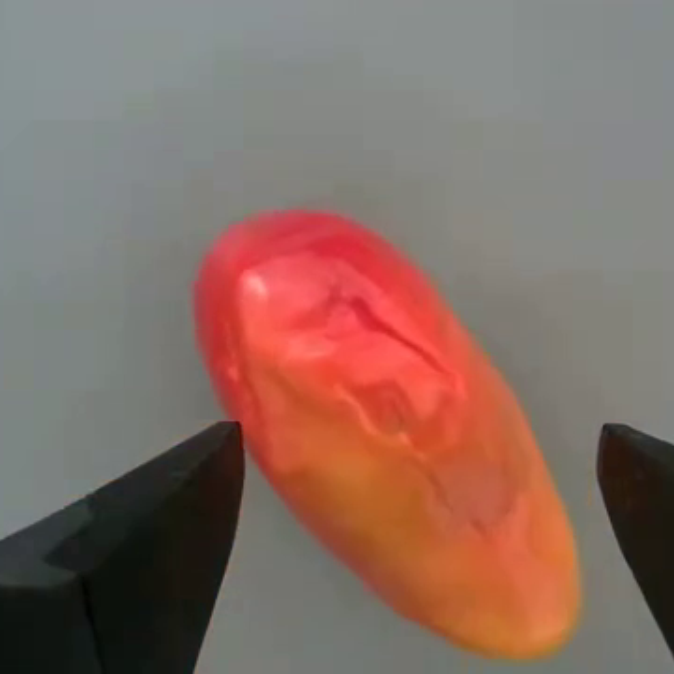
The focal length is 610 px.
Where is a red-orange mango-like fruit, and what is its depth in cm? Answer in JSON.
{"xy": [382, 431], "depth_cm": 12.7}
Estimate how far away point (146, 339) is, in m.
0.18
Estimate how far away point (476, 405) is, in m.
0.13
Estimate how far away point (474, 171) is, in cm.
17.1
